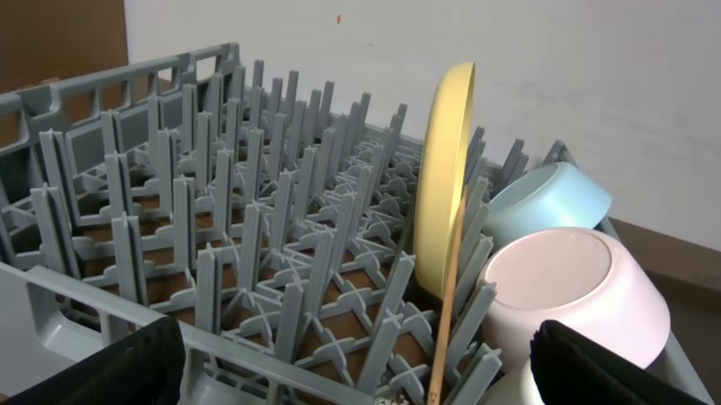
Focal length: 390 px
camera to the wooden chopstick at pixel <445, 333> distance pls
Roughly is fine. 26 cm
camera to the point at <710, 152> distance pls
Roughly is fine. 53 cm
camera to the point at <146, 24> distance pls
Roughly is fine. 61 cm
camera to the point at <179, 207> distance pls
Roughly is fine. 27 cm
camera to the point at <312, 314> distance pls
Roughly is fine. 29 cm
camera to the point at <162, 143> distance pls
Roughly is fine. 32 cm
